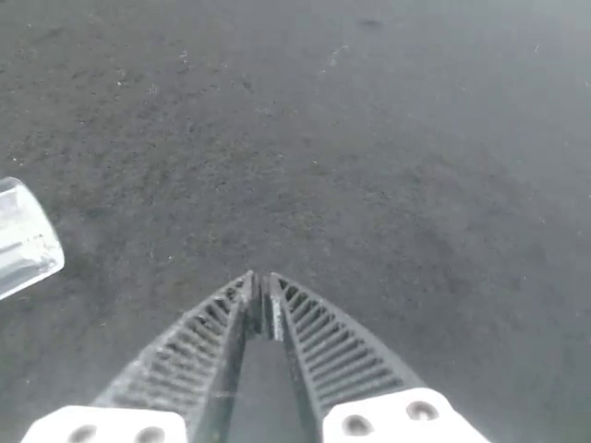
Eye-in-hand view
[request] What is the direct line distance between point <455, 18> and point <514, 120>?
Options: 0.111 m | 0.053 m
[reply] 0.111 m
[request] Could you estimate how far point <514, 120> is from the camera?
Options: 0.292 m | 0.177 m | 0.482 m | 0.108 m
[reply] 0.292 m
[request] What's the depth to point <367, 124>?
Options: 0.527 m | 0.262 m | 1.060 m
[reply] 0.262 m
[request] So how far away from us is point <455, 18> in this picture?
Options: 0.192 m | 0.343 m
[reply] 0.343 m
